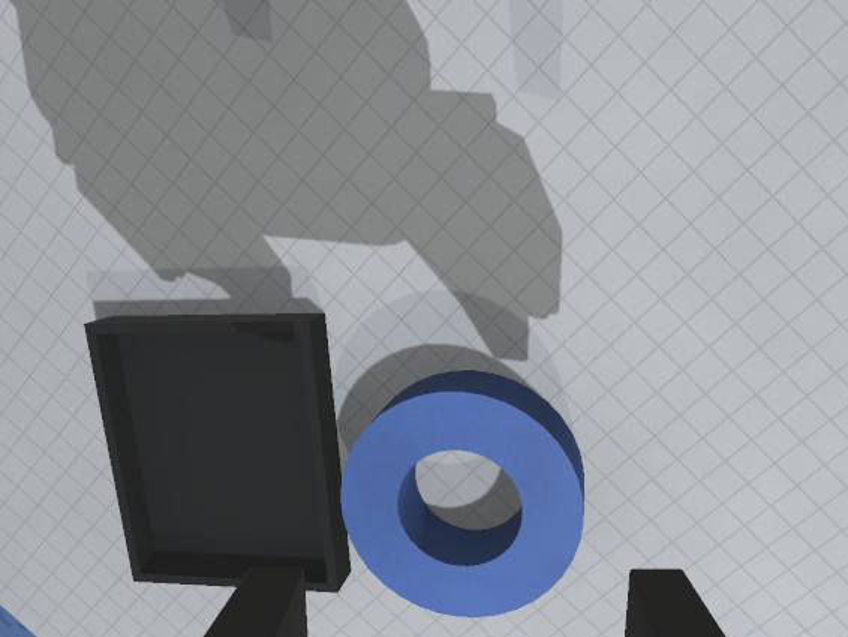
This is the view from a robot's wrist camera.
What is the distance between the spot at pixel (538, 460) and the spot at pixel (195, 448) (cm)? 10.2
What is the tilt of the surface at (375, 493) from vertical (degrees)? 90
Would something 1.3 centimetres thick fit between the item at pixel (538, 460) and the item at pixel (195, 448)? Nope.
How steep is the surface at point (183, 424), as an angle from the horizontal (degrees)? 0
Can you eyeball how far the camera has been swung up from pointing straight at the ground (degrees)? 18
